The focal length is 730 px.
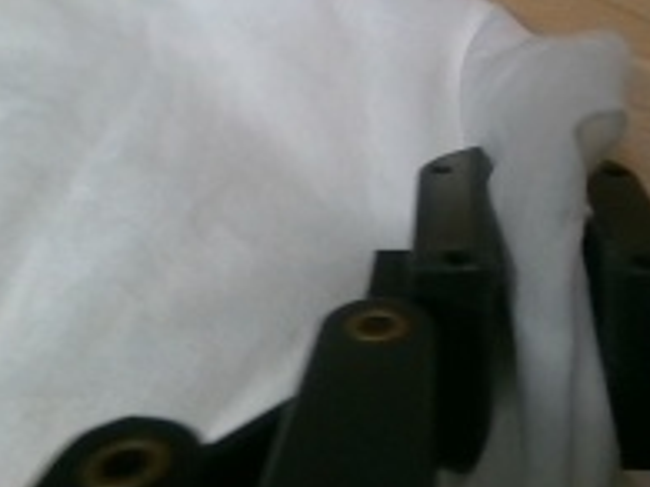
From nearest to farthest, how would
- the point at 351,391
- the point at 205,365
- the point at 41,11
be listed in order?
the point at 351,391
the point at 205,365
the point at 41,11

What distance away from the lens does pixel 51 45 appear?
15.9 cm

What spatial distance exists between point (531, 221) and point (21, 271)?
83 mm

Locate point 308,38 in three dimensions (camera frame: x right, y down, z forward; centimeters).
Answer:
(-0.3, -3.7, 13.0)

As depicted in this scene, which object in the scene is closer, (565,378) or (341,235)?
(565,378)

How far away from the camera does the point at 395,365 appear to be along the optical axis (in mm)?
66

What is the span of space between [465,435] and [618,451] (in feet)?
0.054

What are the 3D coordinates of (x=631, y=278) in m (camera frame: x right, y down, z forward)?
(0.031, 0.004, 0.070)

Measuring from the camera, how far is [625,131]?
0.348 ft

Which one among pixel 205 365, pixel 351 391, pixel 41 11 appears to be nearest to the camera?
pixel 351 391

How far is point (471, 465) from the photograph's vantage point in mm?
78

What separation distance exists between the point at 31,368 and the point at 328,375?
64 millimetres

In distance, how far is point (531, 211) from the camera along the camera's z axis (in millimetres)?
86

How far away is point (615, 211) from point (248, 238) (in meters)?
0.055

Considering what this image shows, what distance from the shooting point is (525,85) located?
0.316ft

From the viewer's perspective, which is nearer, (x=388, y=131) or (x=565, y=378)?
(x=565, y=378)

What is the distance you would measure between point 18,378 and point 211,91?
0.184ft

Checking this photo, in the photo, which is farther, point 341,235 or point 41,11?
point 41,11

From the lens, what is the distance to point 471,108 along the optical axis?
10.4cm

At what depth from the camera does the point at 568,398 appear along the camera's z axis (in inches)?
3.01

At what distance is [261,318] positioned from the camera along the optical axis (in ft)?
0.346

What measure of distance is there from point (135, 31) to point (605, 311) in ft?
0.375

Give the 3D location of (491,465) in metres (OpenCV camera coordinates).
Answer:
(0.018, 0.024, 0.079)
